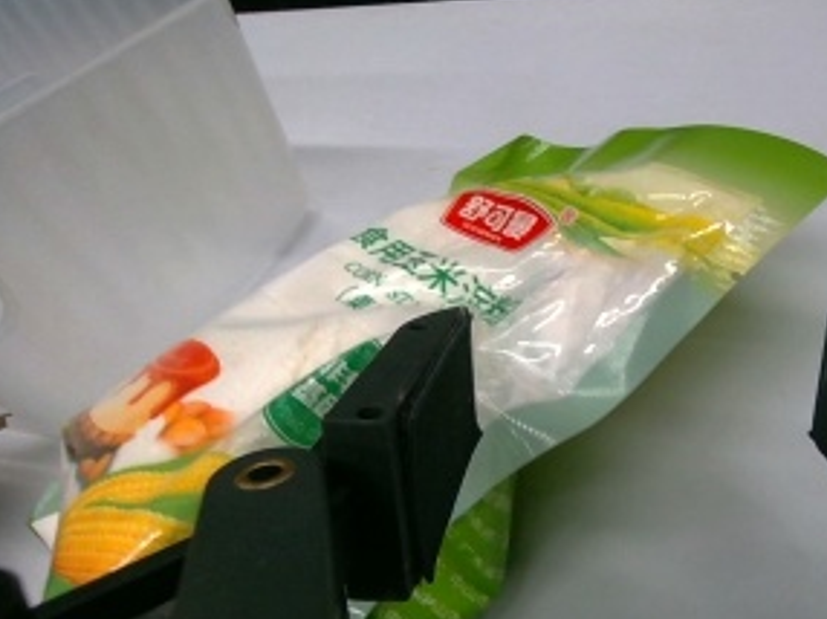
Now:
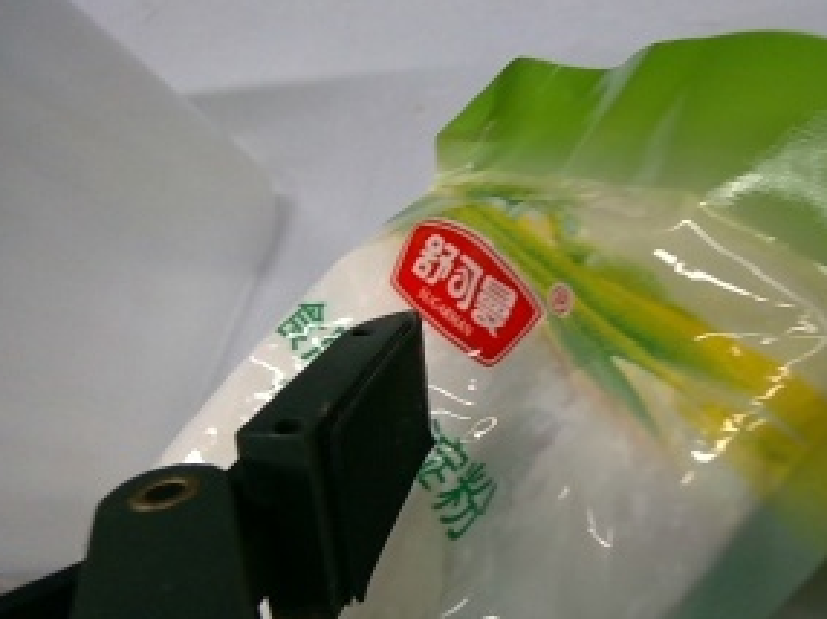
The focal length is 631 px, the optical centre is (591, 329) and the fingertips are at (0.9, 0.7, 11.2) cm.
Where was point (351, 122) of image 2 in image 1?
[375, 174]
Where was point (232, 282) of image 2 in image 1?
[258, 259]
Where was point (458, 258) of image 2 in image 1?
[494, 206]
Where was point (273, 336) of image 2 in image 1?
[345, 242]
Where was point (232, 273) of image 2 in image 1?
[260, 254]
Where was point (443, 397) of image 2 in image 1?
[479, 270]
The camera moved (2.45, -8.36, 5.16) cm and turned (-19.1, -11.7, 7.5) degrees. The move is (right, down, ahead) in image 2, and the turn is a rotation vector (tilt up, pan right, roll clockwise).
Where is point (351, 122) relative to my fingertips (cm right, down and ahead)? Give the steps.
Same point in image 1: (375, 174)
Lens distortion: small
Corrected for the turn = (375, 174) rotated by (19.1, 11.7, -7.5) degrees = (458, -37)
Shift in y = -37 - 122 = -159 px
Pixels from centre = -37 - 329 = -366 px
Depth = (focal length * move down - pixels from centre * move ahead) / shift = (631 * (-8.36) - (-366) * 5.16) / (-159) = (-5275.16 - (-1888.56)) / (-159) = -3386.6 / (-159) = 21.3 cm
Right of the camera = (x - centre x) * depth / focal length = (351 - 591) * 21.3 / 631 = -8.1 cm
Down from the camera = (y - centre y) * depth / focal length = (122 - 329) * 21.3 / 631 = -7.0 cm
From the fingertips = (right, down, depth) - fingertips = (-8.1, -7.0, 21.3) - (0.9, 0.7, 11.2) = (-9.0, -7.7, 10.1) cm
Between the fingers? no
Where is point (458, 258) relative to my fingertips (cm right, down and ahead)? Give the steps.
Same point in image 1: (494, 206)
Lens distortion: small
Corrected for the turn = (494, 206) rotated by (19.1, 11.7, -7.5) degrees = (588, -26)
Shift in y = -26 - 258 = -284 px
Pixels from centre = -26 - 329 = -355 px
Depth = (focal length * move down - pixels from centre * move ahead) / shift = (631 * (-8.36) - (-355) * 5.16) / (-284) = (-5275.16 - (-1831.8)) / (-284) = -3443.36 / (-284) = 12.1 cm
Right of the camera = (x - centre x) * depth / focal length = (458 - 591) * 12.1 / 631 = -2.6 cm
Down from the camera = (y - centre y) * depth / focal length = (258 - 329) * 12.1 / 631 = -1.4 cm
From the fingertips = (right, down, depth) - fingertips = (-2.6, -1.4, 12.1) - (0.9, 0.7, 11.2) = (-3.5, -2.1, 0.9) cm
Between the fingers? maybe
